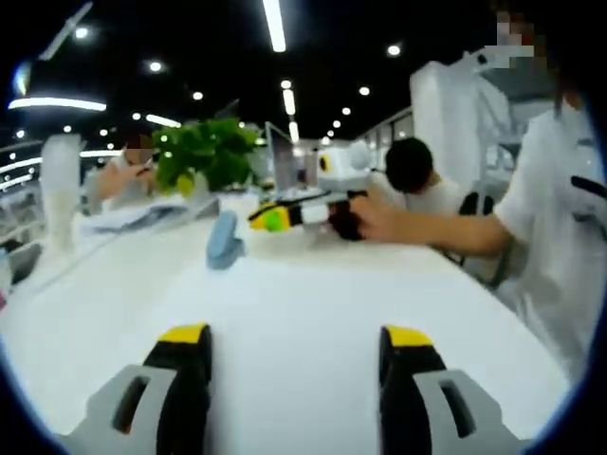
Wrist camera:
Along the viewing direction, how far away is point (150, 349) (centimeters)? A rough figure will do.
9 centimeters

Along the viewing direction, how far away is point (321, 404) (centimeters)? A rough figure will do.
7 centimeters

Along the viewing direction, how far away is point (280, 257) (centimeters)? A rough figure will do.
24 centimeters

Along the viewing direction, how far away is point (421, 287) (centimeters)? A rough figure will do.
17 centimeters

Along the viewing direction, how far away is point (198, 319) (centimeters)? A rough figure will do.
13 centimeters

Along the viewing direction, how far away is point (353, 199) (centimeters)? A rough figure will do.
28 centimeters

